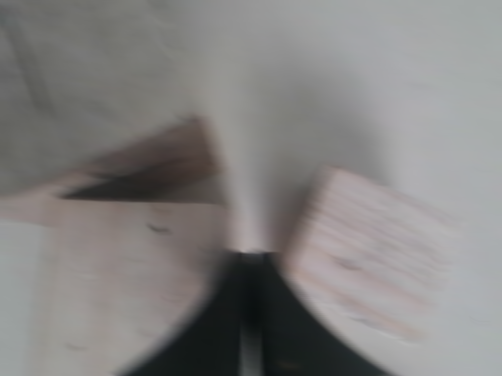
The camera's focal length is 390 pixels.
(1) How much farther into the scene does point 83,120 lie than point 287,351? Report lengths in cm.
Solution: Approximately 5.0 cm.
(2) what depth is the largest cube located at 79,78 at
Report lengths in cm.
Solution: Approximately 12.1 cm.
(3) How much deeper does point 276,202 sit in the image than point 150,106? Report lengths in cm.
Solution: Approximately 7.4 cm.
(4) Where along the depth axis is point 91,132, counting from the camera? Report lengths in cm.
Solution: Approximately 11.7 cm.
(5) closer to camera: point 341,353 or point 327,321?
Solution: Point 341,353.
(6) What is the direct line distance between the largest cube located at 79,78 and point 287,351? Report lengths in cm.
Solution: Approximately 10.0 cm.
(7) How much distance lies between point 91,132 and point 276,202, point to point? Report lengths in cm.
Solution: Approximately 10.1 cm.
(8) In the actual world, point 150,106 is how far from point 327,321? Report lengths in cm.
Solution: Approximately 12.8 cm.
